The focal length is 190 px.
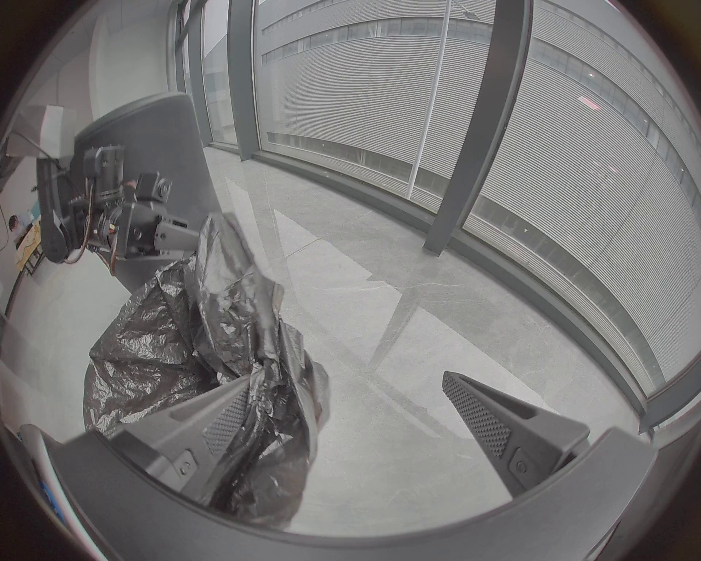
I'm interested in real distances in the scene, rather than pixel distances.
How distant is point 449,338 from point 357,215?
539 mm

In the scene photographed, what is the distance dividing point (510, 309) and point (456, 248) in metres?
0.27

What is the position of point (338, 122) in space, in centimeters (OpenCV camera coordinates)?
(-5.2, -70.4, 68.5)

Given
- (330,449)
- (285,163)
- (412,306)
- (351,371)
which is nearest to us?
(330,449)

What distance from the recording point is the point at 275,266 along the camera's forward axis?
51.5 cm

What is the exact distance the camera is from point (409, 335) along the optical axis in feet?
1.32

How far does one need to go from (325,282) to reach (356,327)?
5.84 inches

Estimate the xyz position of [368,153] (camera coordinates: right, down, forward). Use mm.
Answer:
(80, -538, 699)

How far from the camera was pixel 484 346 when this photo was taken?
0.38 m

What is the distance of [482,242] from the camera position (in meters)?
0.58

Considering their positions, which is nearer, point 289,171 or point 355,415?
point 355,415

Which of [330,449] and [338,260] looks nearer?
[330,449]

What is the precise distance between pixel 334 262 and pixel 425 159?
48.3 cm

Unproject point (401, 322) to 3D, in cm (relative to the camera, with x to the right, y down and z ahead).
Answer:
(11.9, 9.6, 42.2)

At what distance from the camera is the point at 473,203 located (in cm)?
52.7

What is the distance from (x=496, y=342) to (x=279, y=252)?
25.84 inches

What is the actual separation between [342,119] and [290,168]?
43.6 centimetres

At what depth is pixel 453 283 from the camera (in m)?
0.51

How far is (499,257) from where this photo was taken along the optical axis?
1.771 ft

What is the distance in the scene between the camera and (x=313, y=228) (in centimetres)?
64.1

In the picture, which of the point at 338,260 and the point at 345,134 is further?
the point at 345,134

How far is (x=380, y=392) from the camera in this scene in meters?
0.32

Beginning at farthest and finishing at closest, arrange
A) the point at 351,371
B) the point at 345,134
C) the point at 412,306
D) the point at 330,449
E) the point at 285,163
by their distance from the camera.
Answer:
1. the point at 285,163
2. the point at 345,134
3. the point at 412,306
4. the point at 351,371
5. the point at 330,449
